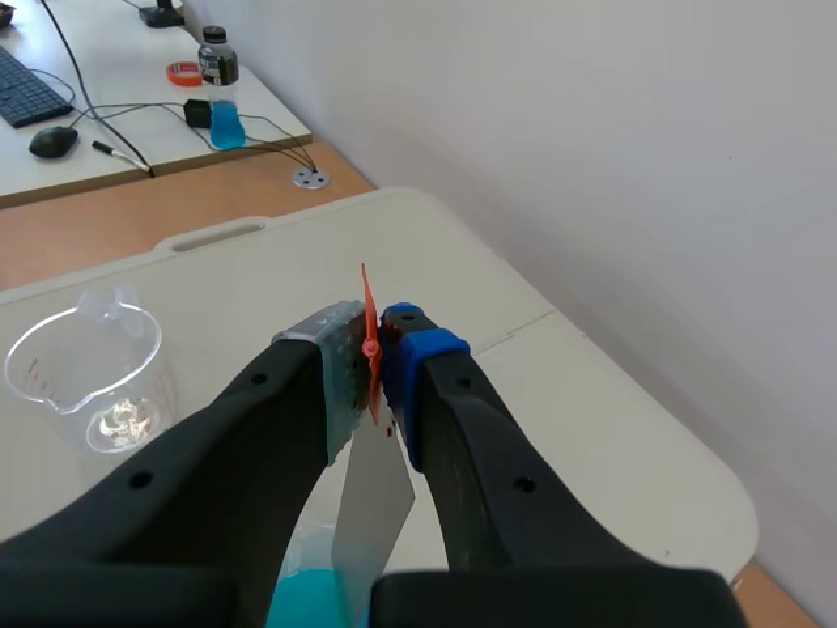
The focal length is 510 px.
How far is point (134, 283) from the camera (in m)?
0.494
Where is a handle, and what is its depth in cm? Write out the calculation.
Pixel: (190, 241)
Edges: (155, 250), (268, 218)
Apparent span = √((268 - 155)² + (250 - 218)²) = 117 px
True span ≈ 12.5 cm
Distance from the camera = focal length × true span / apparent span = 510 × 12.5 / 117 = 54.5 cm
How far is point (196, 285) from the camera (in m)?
0.508
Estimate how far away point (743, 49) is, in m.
0.457
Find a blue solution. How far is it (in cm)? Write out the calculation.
Pixel: (225, 131)
Edges: (228, 101), (228, 148)
Apparent span = 148 - 101 = 47 px
True span ≈ 9.0 cm
Distance from the camera = focal length × true span / apparent span = 510 × 9.0 / 47 = 97.7 cm
